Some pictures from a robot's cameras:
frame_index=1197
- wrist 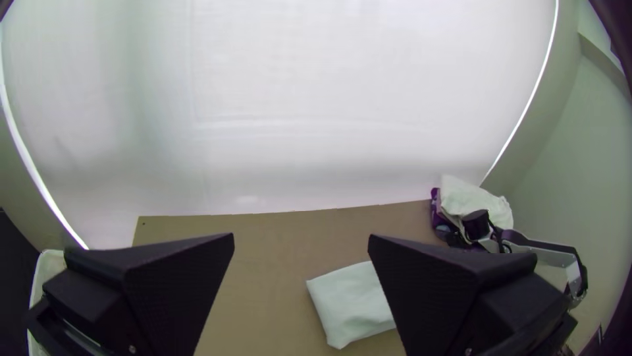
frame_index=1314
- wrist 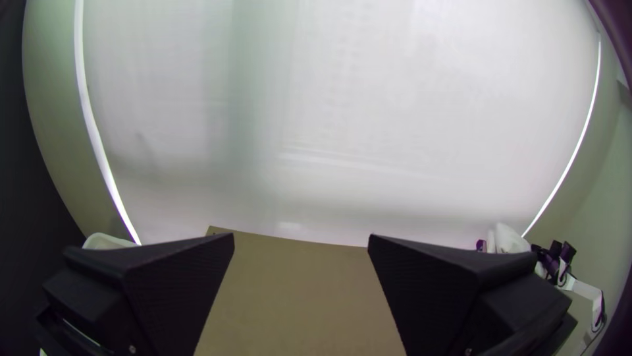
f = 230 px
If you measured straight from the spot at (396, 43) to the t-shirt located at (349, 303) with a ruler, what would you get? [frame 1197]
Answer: 56.0 centimeters
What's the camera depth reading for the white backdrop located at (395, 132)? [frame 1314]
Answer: 47.2 centimeters
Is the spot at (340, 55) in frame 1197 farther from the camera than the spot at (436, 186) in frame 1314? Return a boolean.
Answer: false
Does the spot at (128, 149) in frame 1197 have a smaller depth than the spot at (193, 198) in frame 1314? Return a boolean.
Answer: true
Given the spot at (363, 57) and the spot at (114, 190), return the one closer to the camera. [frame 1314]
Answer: the spot at (363, 57)
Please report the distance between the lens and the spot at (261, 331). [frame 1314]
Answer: 41.5 centimeters
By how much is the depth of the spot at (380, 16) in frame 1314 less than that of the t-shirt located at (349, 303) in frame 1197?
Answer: 10.0 centimeters
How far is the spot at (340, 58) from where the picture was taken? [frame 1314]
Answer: 38.4 centimeters
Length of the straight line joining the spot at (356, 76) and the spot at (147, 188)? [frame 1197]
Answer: 57.2 centimeters
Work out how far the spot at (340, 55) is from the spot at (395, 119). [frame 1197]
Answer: 23.6 centimeters
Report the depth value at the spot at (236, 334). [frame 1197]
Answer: 36.4 centimeters
